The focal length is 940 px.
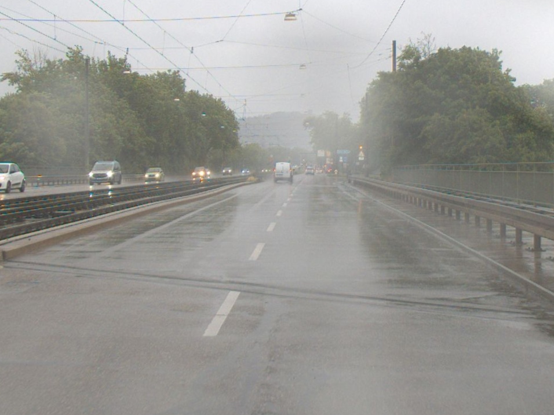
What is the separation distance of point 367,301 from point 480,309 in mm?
1282

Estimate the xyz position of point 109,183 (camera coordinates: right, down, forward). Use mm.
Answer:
(-12830, -1836, 73047)

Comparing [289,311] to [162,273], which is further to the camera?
[162,273]

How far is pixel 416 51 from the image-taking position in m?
76.7

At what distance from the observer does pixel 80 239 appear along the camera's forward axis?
1779 centimetres

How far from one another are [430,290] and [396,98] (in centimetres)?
6375

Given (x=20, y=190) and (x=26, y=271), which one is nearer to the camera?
(x=26, y=271)

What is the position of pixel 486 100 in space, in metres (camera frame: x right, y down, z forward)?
(16.03, -7.81, 70.50)

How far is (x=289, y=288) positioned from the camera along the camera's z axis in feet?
37.3

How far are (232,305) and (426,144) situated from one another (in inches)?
2373

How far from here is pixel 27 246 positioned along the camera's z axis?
15272mm

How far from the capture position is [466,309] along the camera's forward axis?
9.90m

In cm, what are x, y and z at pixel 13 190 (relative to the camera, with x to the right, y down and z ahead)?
(-1397, -90, 5082)

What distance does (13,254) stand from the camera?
46.2 feet

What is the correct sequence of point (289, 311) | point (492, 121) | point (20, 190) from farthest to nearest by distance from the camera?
1. point (492, 121)
2. point (20, 190)
3. point (289, 311)

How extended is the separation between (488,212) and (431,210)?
1044 centimetres

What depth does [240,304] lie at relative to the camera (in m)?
10.3

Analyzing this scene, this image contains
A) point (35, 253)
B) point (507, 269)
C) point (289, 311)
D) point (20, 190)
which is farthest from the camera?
point (20, 190)

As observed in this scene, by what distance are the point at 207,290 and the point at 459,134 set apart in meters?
58.4

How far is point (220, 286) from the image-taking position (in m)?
11.5

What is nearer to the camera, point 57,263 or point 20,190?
point 57,263

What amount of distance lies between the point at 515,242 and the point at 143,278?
271 inches

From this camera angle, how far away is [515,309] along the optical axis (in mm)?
9666
